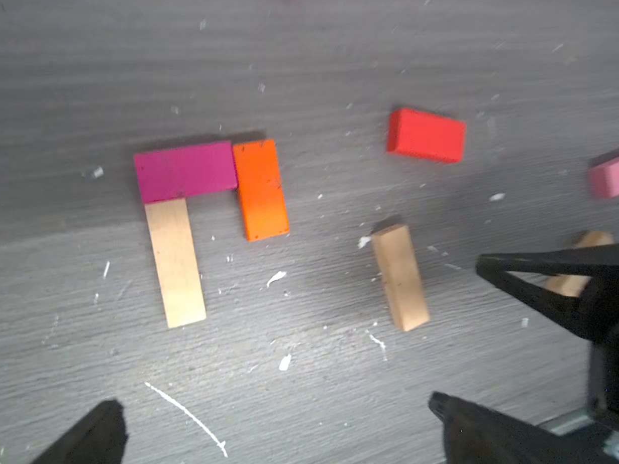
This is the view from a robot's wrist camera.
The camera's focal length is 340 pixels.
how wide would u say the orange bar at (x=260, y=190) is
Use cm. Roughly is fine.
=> 3 cm
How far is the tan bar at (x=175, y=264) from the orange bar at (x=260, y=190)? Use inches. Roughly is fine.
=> 3 in
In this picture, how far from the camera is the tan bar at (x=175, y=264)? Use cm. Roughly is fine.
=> 21 cm
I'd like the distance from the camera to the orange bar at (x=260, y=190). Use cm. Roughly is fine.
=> 22 cm
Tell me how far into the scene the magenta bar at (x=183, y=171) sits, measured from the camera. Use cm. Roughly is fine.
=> 21 cm
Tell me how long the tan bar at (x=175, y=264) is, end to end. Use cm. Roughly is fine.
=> 7 cm
